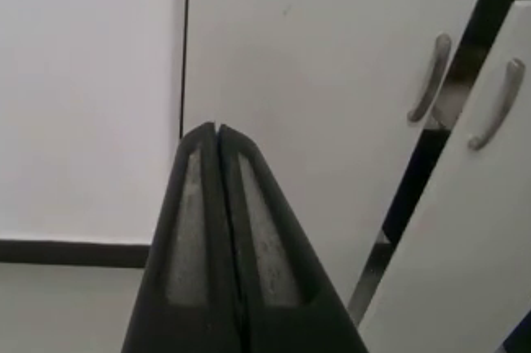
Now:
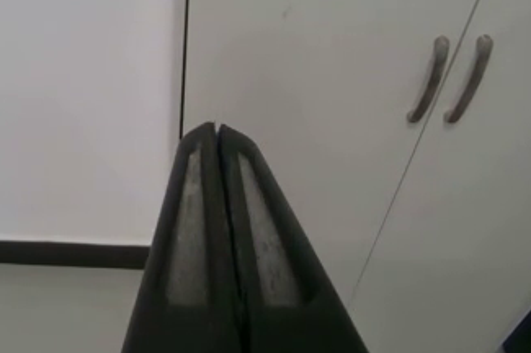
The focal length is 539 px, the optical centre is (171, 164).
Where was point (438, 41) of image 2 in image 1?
[440, 39]
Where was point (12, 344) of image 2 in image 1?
[12, 343]
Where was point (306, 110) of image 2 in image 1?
[306, 109]
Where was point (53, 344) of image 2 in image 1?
[53, 343]
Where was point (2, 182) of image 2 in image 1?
[2, 181]
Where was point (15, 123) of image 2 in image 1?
[15, 122]
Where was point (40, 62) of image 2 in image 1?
[39, 61]
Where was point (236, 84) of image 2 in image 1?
[236, 83]
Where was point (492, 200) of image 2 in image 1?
[493, 199]
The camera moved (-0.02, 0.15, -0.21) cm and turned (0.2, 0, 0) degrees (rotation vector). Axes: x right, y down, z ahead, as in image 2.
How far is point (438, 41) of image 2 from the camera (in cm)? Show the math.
Same point in image 1: (440, 39)
Lens distortion: small
Without the rotation = (440, 39) rotated by (-0.2, 0, 0) degrees = (440, 41)
Parallax in x = 440 − 438 = 2 px, too small to triangulate
Depth by eye ≈ 49.3 cm
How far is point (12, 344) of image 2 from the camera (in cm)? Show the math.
Same point in image 1: (12, 343)
Lens distortion: small
Without the rotation = (12, 343) rotated by (-0.2, 0, 0) degrees = (12, 345)
Parallax in y = 345 − 344 = 1 px, too small to triangulate
Depth by eye ≈ 106.0 cm
